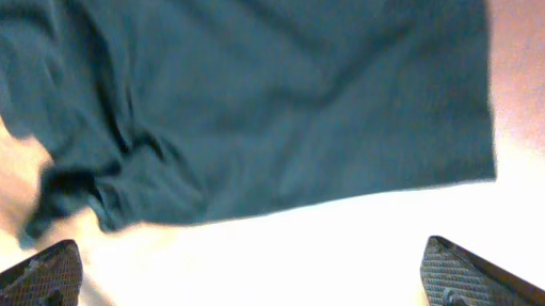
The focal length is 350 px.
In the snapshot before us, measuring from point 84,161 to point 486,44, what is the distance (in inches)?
16.15

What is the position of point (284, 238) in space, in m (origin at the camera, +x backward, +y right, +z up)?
(-0.387, 0.012, -0.094)

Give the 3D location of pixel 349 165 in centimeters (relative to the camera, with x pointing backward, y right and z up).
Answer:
(-31.3, 6.7, -1.1)

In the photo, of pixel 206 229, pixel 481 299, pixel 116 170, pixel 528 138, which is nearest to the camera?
pixel 481 299

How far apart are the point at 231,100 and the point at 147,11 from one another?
10.9cm

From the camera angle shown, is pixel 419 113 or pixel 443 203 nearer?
pixel 419 113

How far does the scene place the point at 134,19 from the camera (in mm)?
301

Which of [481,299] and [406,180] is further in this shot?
[406,180]

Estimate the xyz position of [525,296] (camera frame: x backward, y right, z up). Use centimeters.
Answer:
(-6.8, 4.6, -2.6)

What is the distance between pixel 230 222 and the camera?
0.398 metres

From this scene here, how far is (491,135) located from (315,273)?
0.228 m

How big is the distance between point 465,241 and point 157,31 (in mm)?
337

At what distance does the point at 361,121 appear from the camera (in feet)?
0.951

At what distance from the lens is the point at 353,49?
26.9 centimetres

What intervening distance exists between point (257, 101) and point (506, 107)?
0.191 m

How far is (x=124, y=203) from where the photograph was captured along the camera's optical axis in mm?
409

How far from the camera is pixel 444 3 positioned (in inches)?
9.37

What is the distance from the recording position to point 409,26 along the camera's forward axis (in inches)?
9.87

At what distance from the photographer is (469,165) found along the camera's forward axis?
288 mm

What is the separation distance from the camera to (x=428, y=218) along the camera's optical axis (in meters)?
0.325

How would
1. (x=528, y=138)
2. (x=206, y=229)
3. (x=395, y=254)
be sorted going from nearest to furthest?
1. (x=528, y=138)
2. (x=395, y=254)
3. (x=206, y=229)

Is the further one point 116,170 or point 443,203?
point 116,170

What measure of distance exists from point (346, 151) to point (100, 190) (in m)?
0.295
